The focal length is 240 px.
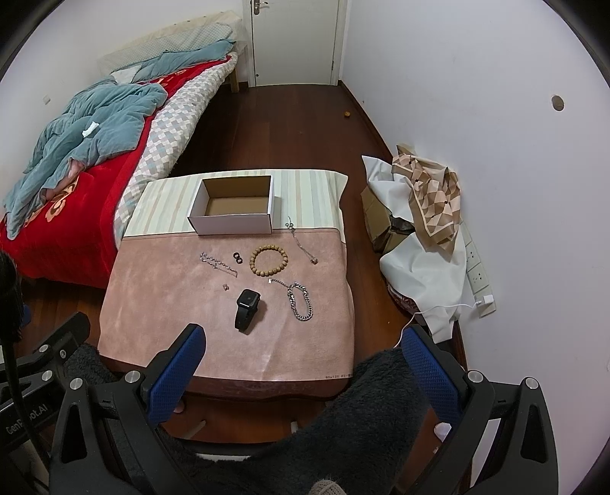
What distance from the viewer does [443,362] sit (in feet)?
0.238

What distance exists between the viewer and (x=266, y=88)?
1.911 meters

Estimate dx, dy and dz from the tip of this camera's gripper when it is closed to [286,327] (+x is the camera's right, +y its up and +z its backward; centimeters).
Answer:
(-3.3, -9.1, -29.5)

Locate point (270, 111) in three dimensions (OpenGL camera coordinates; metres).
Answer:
(-0.263, 1.199, -1.628)

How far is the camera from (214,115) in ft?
5.292

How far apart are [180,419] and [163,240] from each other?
67.1 centimetres

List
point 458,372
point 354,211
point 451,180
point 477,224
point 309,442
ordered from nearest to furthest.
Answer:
point 458,372 < point 309,442 < point 477,224 < point 451,180 < point 354,211

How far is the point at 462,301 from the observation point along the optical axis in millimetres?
759

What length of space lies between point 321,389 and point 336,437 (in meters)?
0.114

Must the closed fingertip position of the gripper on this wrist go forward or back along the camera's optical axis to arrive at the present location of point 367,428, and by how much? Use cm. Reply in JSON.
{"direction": "forward", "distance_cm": 12.8}

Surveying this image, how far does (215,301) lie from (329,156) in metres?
1.201

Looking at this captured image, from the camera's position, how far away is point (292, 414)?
2.273 ft

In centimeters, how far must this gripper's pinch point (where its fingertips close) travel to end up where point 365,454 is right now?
27.1

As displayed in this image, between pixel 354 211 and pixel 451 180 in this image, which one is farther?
pixel 354 211

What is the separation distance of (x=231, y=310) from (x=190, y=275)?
12.5 centimetres

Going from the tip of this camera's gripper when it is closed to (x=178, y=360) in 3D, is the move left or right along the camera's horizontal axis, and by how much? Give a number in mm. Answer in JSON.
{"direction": "left", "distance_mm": 50}

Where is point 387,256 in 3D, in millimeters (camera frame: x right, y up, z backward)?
(330, 11, -885)

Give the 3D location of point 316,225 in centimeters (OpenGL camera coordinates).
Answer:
(3.0, 7.7, -53.6)

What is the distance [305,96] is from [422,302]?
201.0cm

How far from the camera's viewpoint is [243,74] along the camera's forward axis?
177.9 centimetres

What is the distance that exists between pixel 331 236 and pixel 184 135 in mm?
739

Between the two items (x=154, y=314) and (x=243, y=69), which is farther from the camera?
(x=243, y=69)

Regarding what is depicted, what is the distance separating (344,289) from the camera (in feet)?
1.529

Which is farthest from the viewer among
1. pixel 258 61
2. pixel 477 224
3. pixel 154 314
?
pixel 258 61

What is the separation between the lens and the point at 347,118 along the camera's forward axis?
1610 mm

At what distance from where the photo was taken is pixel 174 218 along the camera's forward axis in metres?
0.535

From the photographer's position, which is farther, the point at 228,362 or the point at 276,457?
the point at 228,362
